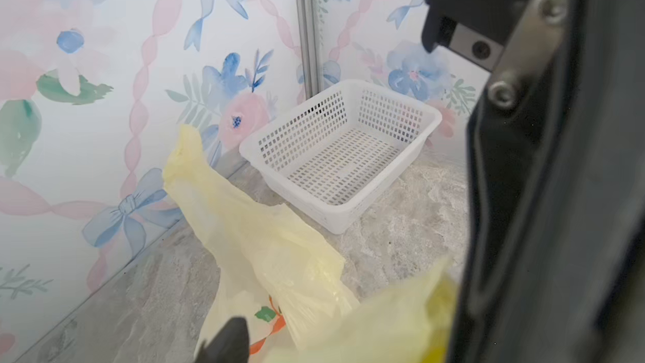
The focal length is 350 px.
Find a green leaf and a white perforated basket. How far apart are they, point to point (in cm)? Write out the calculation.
Green leaf: at (18, 118), depth ≈ 42.4 cm
White perforated basket: at (330, 155), depth ≈ 77.3 cm
Offset in the image plane ≈ 37.1 cm
Depth offset = 77.3 - 42.4 = 34.9 cm
Straight-line distance = sqrt(offset in the image plane^2 + depth offset^2) = sqrt(37.1^2 + 34.9^2) = 50.9 cm
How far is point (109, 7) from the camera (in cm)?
47.9
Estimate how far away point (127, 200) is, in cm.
57.1
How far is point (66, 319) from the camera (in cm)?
50.2
